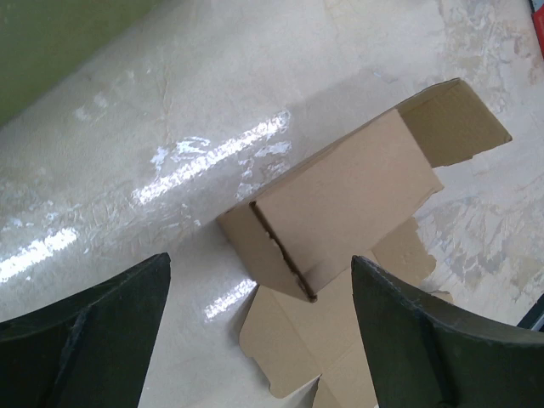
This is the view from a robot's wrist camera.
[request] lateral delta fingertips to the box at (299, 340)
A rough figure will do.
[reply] right by 0.03 m
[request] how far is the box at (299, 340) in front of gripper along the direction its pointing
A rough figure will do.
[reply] around 0.02 m
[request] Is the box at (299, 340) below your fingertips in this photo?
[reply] yes
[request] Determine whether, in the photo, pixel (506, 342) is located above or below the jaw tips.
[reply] below
